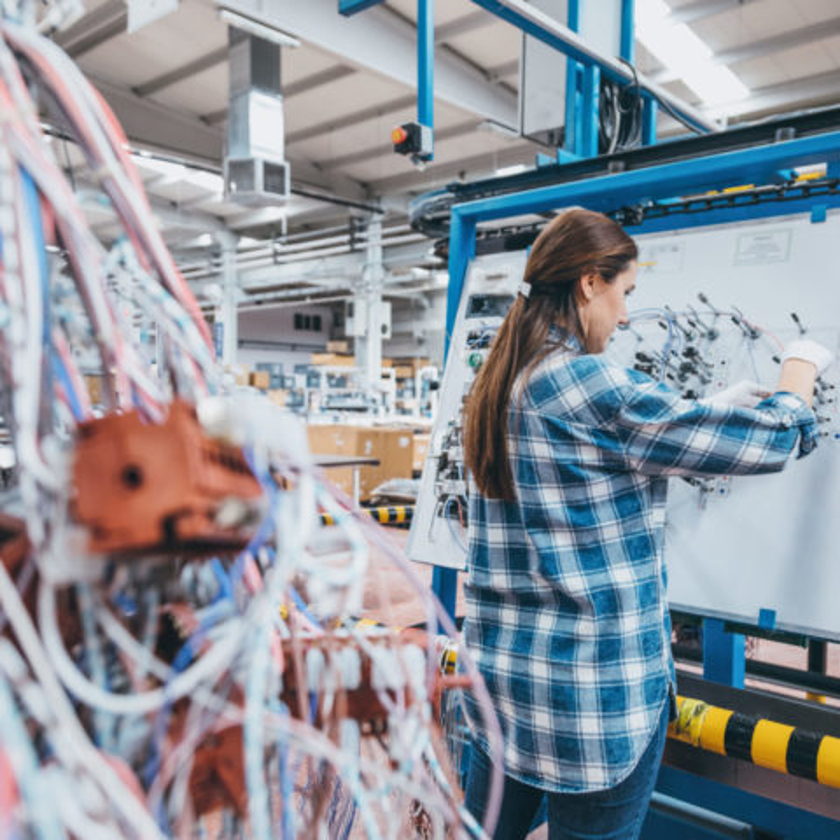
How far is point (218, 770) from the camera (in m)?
0.521
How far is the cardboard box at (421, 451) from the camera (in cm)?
729.5
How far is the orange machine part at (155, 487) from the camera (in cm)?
41.2
